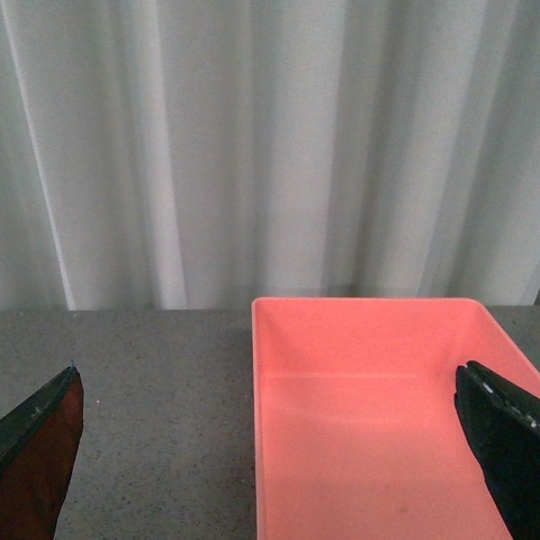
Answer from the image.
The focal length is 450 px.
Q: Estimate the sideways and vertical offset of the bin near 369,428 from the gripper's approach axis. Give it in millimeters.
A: 143 mm right / 299 mm down.
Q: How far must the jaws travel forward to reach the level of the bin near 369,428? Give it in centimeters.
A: 24.6 cm.
